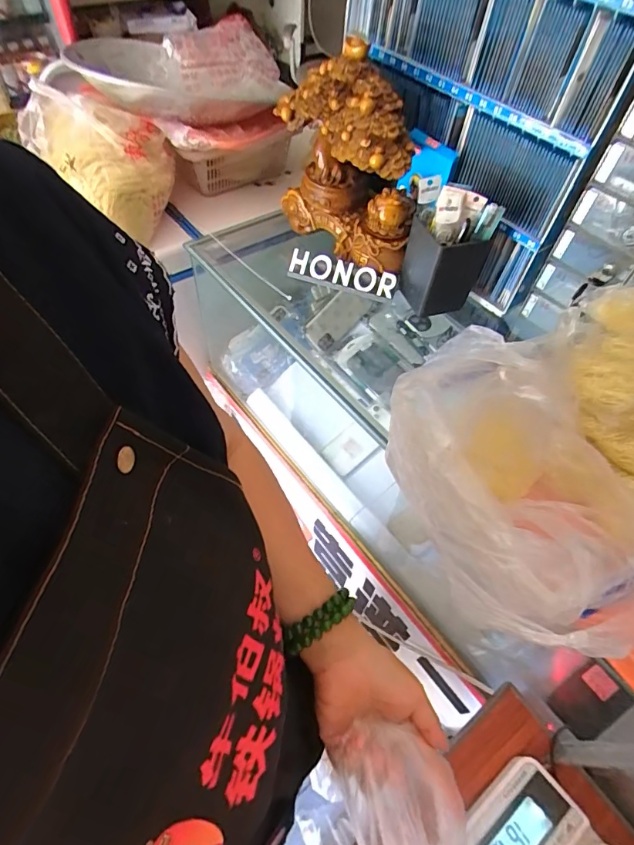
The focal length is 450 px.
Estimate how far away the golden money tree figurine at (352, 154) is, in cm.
70.4
